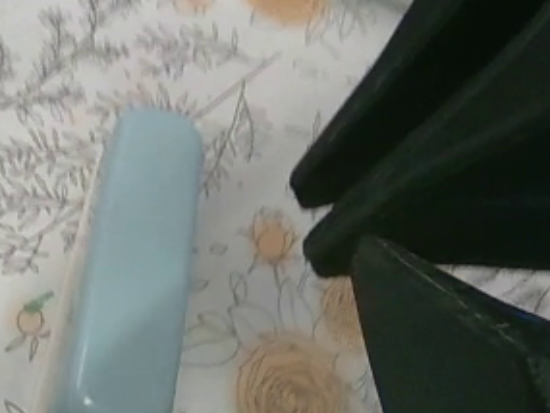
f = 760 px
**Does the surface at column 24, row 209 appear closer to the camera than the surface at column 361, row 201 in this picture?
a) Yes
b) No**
b)

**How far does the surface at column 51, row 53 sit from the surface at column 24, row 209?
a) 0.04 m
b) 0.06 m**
b)

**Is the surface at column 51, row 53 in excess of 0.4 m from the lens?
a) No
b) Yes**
a)

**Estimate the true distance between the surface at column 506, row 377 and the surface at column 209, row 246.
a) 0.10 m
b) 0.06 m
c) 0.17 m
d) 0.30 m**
c)

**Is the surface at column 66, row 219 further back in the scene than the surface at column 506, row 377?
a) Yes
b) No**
a)

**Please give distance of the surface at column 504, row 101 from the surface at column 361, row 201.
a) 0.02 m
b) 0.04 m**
b)

